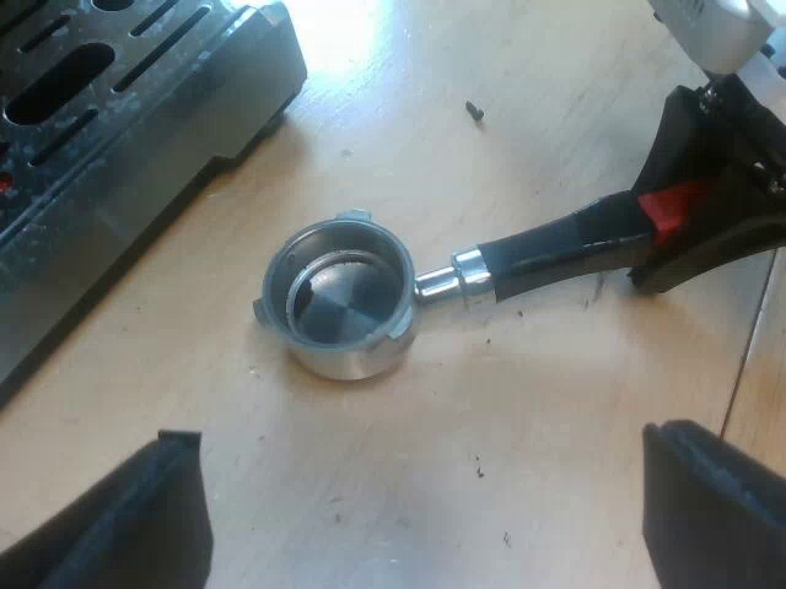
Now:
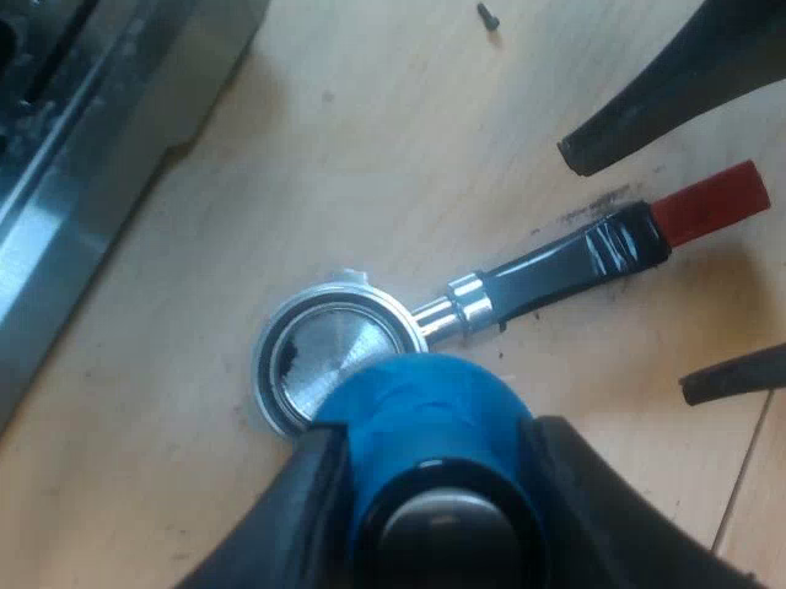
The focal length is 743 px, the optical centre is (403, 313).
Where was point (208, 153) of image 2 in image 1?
[245, 183]
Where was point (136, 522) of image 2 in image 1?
hidden
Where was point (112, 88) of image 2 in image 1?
[182, 91]
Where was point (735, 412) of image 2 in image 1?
[710, 397]
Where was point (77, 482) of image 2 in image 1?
[96, 416]
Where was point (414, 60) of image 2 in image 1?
[416, 135]
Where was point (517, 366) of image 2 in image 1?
[507, 348]
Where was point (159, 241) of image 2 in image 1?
[196, 238]
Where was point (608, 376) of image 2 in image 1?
[590, 361]
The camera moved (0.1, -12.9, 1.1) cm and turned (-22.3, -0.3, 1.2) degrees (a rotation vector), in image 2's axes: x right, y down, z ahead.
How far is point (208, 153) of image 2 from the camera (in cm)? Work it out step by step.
Same point in image 1: (245, 183)
Lens distortion: small
With the camera's turn undone = (245, 183) rotated by (22.3, 0.3, -1.2) degrees = (217, -151)
Disparity in y = -151 - 153 = -304 px
Pixels from centre = -151 - 313 = -464 px
Depth = (focal length · move down - pixels from centre · move ahead) / disparity = (743 · (-12.9) - (-464) · 1.1) / (-304) = (-9584.7 - (-510.4)) / (-304) = -9074.3 / (-304) = 29.8 cm
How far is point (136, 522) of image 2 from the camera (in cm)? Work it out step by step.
Same point in image 1: hidden, so can't triangulate
Estimated depth ≈ 26.6 cm
